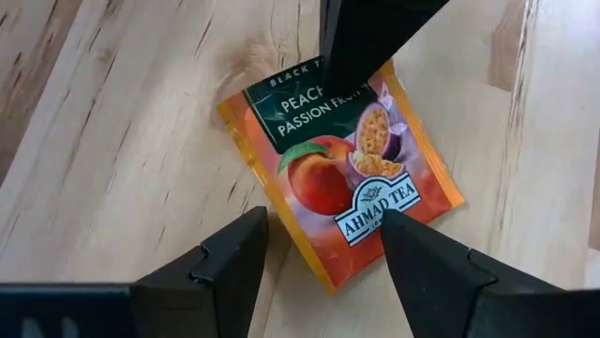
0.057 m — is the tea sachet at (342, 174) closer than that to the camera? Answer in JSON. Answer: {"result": false}
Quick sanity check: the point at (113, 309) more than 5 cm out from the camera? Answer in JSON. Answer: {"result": false}
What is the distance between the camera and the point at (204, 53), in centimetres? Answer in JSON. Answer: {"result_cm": 9.8}
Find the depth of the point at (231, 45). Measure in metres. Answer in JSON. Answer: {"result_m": 0.100}
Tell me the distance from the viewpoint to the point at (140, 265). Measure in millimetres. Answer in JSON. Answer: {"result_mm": 88}
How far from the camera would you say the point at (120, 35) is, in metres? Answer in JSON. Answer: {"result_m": 0.093}
